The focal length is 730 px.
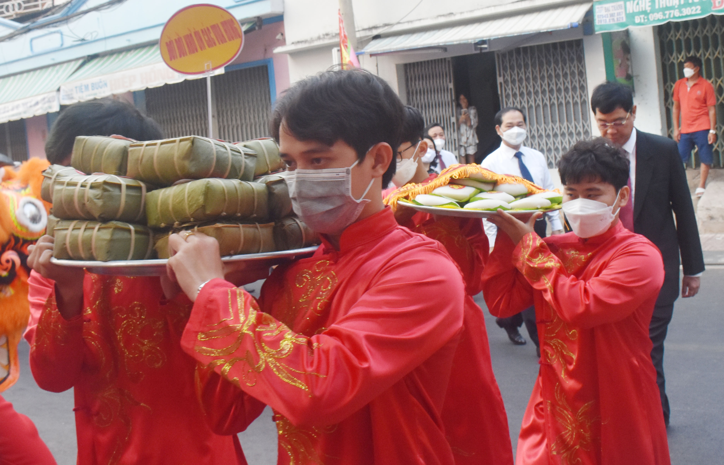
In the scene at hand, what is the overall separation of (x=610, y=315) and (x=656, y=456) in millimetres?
622

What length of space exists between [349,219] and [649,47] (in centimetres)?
951

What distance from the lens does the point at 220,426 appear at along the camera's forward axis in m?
1.68

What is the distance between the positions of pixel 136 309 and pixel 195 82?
1399 centimetres

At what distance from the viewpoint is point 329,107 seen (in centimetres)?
155

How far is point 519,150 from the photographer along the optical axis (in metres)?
6.42

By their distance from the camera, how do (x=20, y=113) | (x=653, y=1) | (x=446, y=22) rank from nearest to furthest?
(x=653, y=1), (x=446, y=22), (x=20, y=113)

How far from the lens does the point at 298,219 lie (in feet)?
5.96

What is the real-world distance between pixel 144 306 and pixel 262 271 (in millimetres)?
419

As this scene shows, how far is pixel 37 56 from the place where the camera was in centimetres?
1744

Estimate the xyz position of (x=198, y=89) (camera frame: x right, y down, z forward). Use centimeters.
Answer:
(-345, -302, 1533)

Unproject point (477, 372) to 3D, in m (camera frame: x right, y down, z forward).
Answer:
(0.44, 0.54, 2.77)

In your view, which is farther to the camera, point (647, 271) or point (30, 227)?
point (647, 271)

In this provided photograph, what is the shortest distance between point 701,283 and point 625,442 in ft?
16.4

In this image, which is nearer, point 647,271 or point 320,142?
point 320,142

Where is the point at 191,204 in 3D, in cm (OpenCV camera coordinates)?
(-37, -6, 156)

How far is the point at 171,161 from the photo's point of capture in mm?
1620

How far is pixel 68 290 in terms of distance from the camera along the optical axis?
1.85 metres

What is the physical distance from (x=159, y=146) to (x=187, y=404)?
0.76 m

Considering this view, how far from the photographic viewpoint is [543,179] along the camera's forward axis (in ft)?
20.9

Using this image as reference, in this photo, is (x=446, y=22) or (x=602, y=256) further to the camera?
(x=446, y=22)

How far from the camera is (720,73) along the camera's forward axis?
9.80m

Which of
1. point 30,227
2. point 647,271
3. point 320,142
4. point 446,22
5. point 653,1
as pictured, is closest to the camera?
point 320,142
